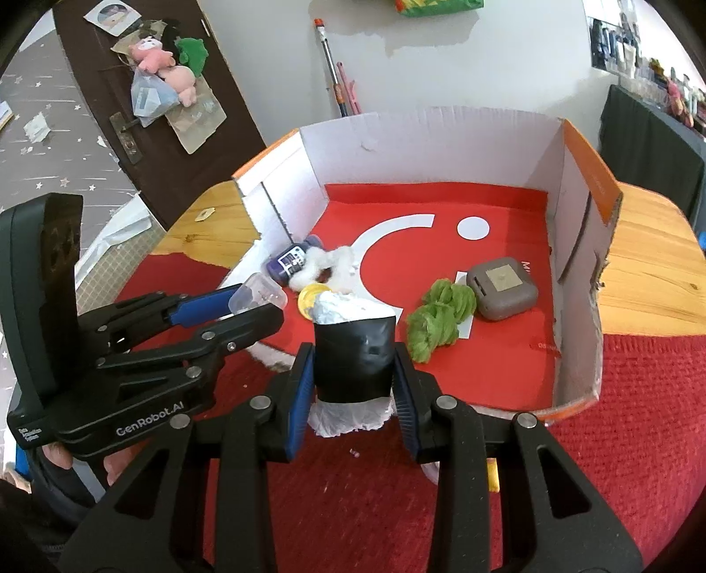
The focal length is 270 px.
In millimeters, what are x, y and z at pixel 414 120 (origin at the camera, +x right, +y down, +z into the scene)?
(61, -153, 222)

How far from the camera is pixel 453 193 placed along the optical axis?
0.850 feet

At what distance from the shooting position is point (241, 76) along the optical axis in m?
1.103

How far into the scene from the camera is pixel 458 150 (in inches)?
8.80

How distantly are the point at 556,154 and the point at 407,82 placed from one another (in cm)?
106.4

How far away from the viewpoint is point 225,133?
119.3cm

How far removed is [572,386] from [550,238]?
0.492 ft

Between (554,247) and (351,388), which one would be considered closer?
(351,388)

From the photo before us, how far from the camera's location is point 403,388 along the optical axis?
8.7 centimetres

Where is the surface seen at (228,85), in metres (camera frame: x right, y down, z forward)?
(-0.674, -1.076, 1.099)

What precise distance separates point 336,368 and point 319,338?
0.045 ft

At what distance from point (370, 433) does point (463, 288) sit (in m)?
0.117

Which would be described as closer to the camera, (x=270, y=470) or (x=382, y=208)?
(x=270, y=470)

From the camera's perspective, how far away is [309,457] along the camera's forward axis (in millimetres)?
156

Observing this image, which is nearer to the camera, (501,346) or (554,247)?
(501,346)

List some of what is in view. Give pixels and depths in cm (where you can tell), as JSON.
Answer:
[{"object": "yellow lid", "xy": [311, 299]}, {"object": "grey case", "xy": [503, 288], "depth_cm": 16.9}]

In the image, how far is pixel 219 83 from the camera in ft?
3.411

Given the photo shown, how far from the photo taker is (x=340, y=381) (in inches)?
3.95
